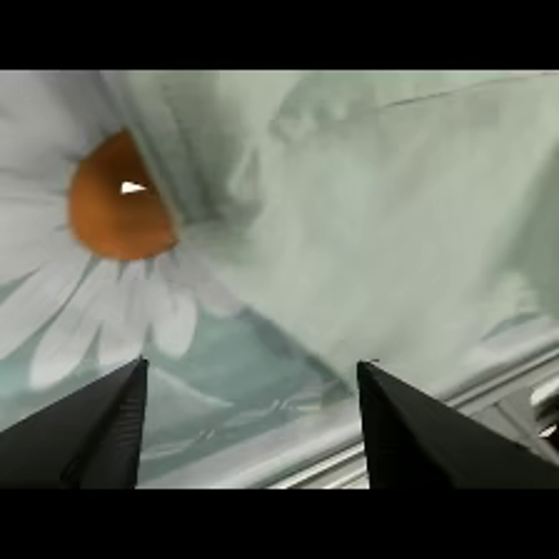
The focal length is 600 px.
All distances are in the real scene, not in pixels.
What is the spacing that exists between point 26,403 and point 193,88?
0.312 ft

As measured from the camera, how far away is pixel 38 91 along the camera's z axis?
0.111 meters

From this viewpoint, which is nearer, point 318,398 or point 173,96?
point 173,96

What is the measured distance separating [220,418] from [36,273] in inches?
4.46

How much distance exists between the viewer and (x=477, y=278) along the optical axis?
28.4 cm

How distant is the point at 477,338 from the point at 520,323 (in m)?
0.044

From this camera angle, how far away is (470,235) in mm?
249

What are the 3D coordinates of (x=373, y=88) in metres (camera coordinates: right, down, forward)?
(0.030, -0.053, 0.159)

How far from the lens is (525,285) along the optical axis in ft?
1.071

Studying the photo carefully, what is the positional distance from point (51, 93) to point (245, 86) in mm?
44

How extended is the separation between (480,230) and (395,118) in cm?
9.8

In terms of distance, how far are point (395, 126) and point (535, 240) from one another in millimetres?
153

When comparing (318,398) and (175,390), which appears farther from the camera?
(318,398)

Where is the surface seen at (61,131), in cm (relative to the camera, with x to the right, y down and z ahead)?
(-3.9, -3.1, 11.8)

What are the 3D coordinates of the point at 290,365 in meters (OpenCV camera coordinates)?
(0.012, 0.030, 0.235)

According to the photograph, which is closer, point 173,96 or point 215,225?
point 173,96

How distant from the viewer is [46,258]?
135 mm

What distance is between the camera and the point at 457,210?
9.04 inches

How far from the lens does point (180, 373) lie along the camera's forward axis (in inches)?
7.68

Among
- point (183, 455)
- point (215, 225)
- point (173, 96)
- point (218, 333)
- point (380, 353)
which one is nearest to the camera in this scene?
point (173, 96)

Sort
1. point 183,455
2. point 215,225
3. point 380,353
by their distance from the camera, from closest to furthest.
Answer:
point 215,225 → point 183,455 → point 380,353

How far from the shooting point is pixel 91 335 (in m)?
0.159

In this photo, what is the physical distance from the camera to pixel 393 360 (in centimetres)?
29.3
